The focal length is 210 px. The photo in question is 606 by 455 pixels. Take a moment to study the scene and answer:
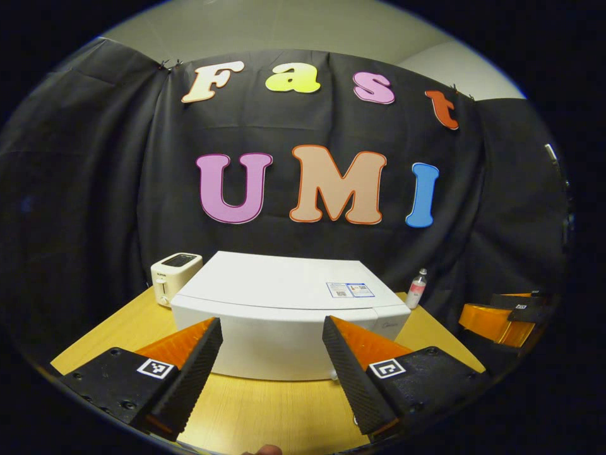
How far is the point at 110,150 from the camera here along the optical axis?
46.9cm

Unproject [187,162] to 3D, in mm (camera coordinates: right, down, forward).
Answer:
(-466, -315, 695)

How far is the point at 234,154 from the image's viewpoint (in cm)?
68.9

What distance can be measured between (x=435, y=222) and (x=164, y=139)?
4.037 feet

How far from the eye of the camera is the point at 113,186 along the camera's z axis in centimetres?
52.9

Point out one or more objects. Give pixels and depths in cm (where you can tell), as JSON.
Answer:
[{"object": "wooden table", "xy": [261, 411]}, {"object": "small bottle", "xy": [416, 289], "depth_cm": 61.8}, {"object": "white microwave", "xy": [286, 309], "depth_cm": 27.0}, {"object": "little toaster", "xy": [174, 275], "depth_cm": 50.8}]

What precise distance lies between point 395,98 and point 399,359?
3.131 ft

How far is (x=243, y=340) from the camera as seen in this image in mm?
252

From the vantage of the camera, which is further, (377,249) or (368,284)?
(377,249)

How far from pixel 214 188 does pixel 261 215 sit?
22.9cm

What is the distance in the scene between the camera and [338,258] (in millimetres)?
747

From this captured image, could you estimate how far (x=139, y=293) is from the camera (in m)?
0.690

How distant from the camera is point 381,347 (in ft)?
0.314

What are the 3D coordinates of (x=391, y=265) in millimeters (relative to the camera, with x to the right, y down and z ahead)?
(366, 173, 760)

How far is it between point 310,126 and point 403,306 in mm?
683

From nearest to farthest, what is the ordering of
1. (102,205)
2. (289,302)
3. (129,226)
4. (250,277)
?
(289,302) < (250,277) < (102,205) < (129,226)

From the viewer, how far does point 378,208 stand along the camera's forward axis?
715 mm

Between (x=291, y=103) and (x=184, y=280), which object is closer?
(x=184, y=280)
